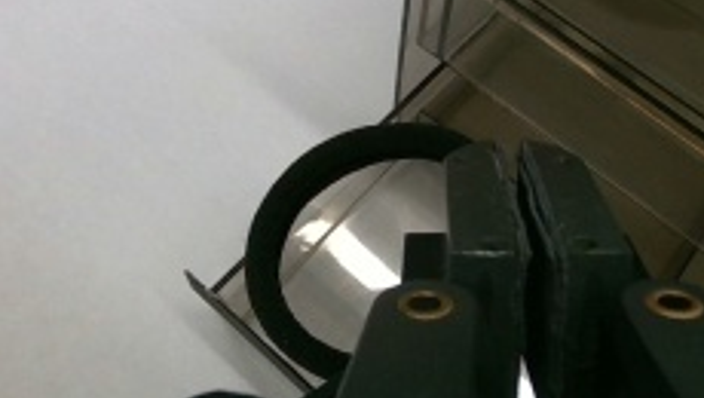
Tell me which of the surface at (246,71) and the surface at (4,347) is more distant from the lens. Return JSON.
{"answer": "surface at (246,71)"}

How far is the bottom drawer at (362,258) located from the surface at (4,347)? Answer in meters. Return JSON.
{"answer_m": 0.08}

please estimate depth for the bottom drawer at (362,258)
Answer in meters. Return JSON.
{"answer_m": 0.17}

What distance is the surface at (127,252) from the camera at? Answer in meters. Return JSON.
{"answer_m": 0.17}

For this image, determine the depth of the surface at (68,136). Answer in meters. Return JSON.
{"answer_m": 0.19}

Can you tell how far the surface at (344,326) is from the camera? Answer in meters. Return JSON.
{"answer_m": 0.16}

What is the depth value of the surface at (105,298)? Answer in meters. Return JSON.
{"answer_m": 0.17}

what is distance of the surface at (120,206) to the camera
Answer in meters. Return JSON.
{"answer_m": 0.18}

